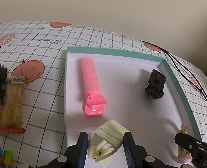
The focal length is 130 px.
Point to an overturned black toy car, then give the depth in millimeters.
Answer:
(155, 85), 225 millimeters

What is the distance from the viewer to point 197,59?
43.2 centimetres

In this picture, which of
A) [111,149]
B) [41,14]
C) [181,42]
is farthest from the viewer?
[181,42]

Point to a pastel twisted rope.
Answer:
[181,152]

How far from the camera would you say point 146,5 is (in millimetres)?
334

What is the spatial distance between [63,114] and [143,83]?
0.169m

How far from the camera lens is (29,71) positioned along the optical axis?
214 millimetres

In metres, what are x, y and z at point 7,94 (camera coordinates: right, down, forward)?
(-0.143, 0.009, 0.148)

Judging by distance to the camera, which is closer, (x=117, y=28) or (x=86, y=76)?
(x=86, y=76)

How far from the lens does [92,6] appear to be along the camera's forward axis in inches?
14.03

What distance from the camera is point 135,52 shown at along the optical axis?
272 millimetres

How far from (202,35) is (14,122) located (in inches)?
23.40

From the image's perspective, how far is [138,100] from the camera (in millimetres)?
224

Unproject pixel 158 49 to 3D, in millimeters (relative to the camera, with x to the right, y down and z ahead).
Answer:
(177, -118, 376)

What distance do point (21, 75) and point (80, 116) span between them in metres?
0.142

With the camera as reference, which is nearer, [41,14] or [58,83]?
[58,83]

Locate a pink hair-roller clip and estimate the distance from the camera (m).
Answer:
[91,85], 0.187 m

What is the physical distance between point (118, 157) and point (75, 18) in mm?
418

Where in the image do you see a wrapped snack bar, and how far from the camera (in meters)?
(11, 106), 0.141 meters

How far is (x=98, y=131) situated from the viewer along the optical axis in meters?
0.126

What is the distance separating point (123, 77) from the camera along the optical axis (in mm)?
250
